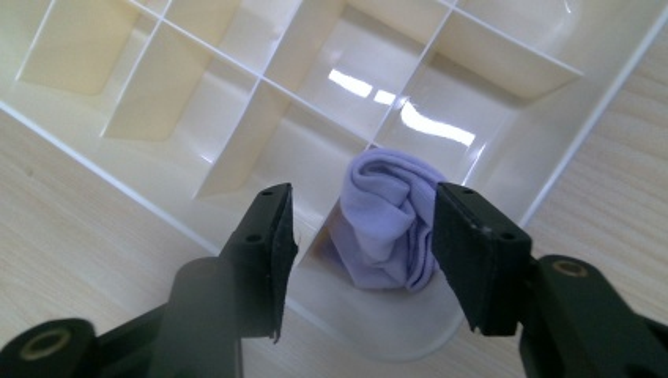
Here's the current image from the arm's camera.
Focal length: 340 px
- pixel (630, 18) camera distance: 4.8 inches.
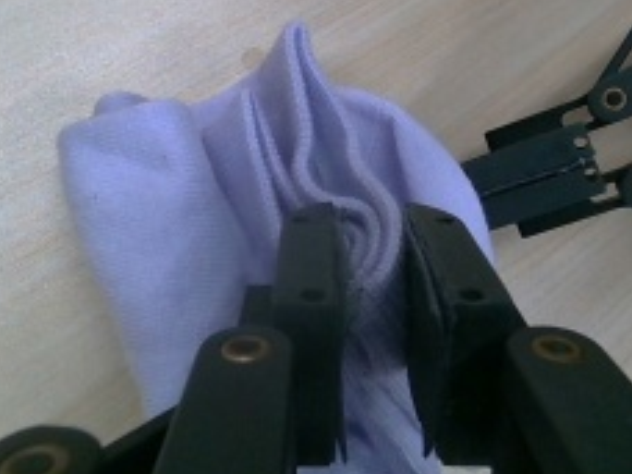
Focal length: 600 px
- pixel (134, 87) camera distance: 5.5 inches.
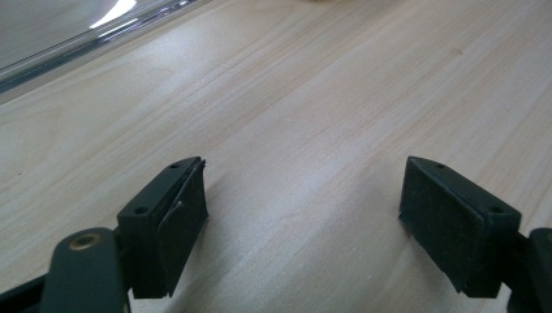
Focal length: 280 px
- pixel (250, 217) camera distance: 4.2 inches.
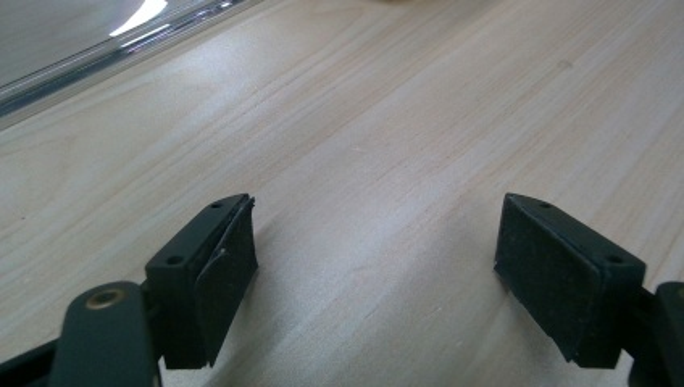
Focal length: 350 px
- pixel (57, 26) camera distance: 6.1 inches.
